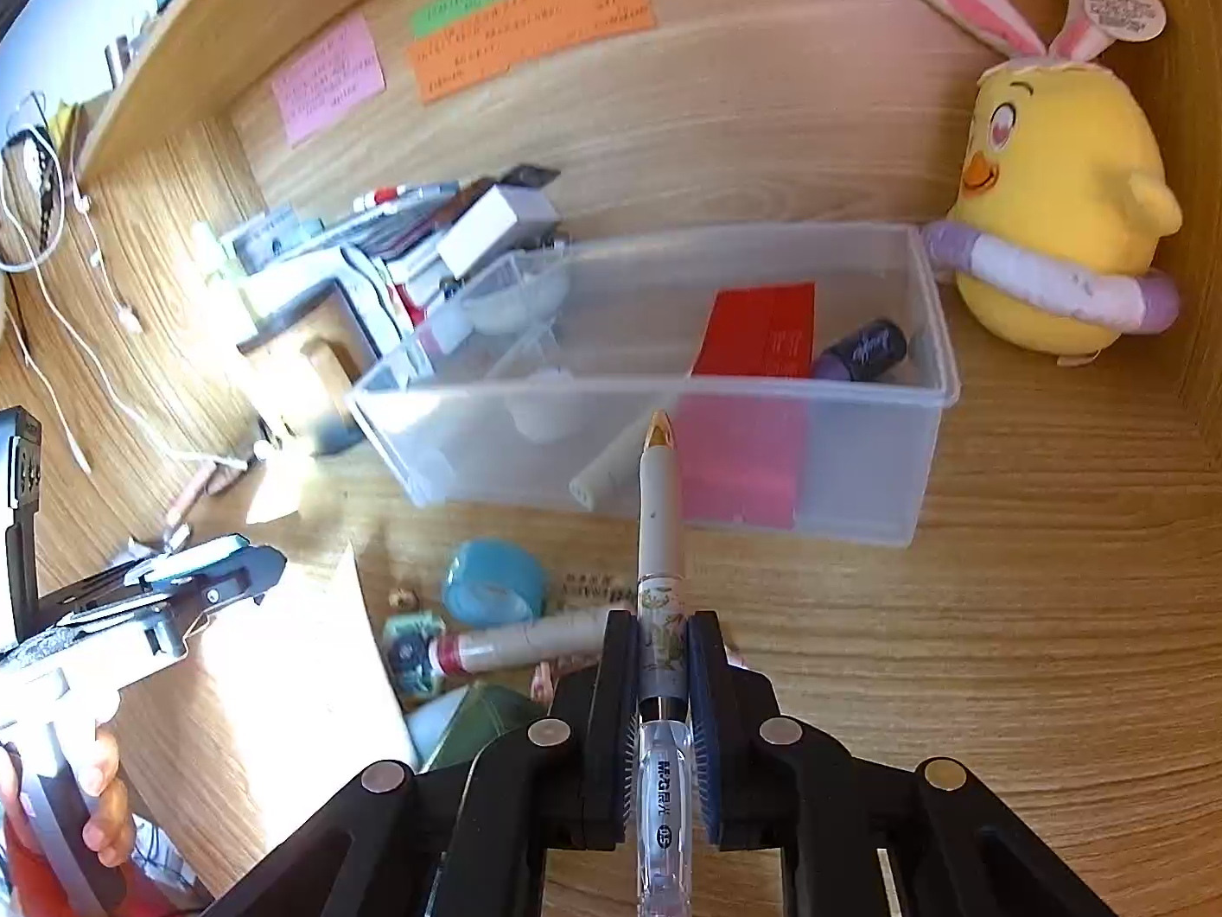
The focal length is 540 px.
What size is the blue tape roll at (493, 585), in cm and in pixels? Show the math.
Physical size ≈ 3.3 cm
Edges: (494, 539), (494, 626)
Apparent size = 626 - 539 = 87 px
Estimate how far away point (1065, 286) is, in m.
0.167
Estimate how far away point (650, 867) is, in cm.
8.3
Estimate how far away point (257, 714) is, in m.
0.200
